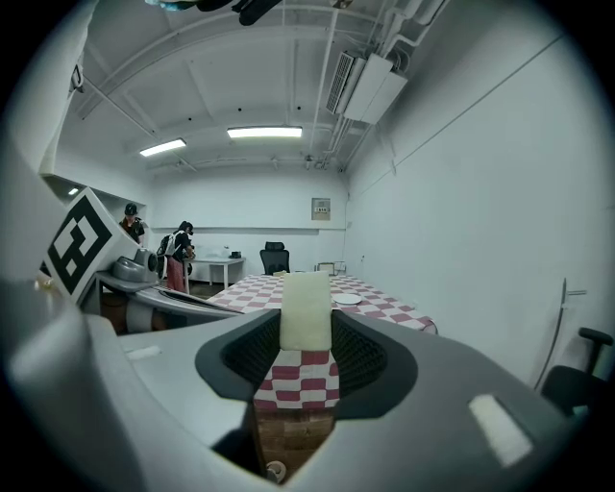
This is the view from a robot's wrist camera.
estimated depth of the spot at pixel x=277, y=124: 2.2 meters.
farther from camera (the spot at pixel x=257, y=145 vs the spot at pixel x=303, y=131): The spot at pixel x=257, y=145.
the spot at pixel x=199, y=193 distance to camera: 3.2 meters.
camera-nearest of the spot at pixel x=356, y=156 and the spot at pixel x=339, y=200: The spot at pixel x=356, y=156.
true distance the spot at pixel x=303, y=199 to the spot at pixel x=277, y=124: 1.7 meters.
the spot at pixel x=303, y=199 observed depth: 3.4 meters.
